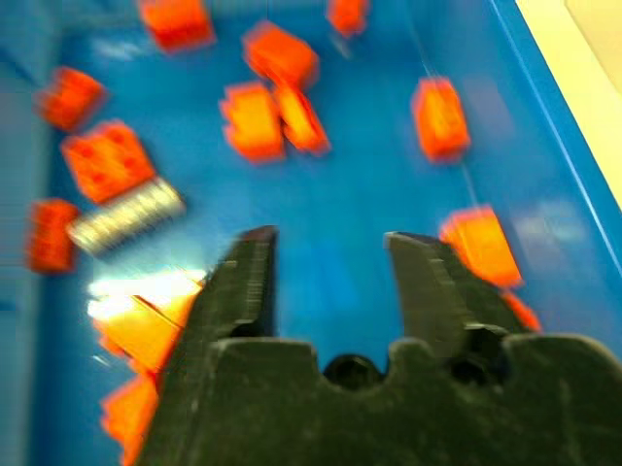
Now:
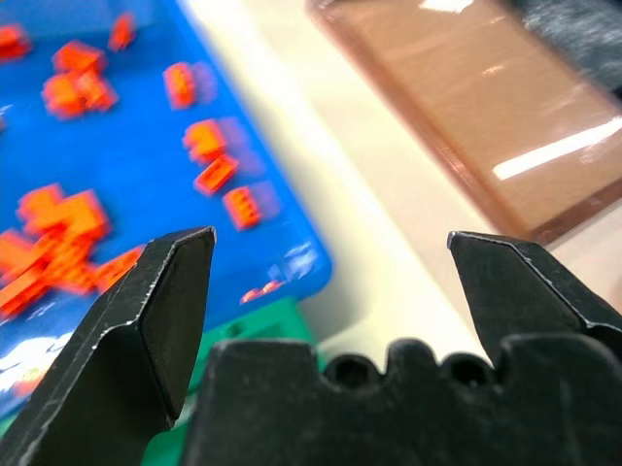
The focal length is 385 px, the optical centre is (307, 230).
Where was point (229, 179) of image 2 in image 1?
hidden
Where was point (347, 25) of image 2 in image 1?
out of view
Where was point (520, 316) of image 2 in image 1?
on the gripper
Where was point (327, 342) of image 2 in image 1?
out of view
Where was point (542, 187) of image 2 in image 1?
out of view
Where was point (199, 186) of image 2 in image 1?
hidden
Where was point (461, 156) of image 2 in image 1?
out of view
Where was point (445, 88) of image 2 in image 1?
out of view
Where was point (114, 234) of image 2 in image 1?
hidden
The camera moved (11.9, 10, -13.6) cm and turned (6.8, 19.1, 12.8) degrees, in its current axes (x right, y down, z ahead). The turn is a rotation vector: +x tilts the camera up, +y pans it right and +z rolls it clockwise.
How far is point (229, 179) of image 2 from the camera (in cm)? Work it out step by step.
Match in image 1: hidden, so can't triangulate
Estimated depth ≈ 31.3 cm
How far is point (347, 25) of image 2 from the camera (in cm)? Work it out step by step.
Match in image 1: out of view, so can't triangulate
Estimated depth ≈ 45.0 cm
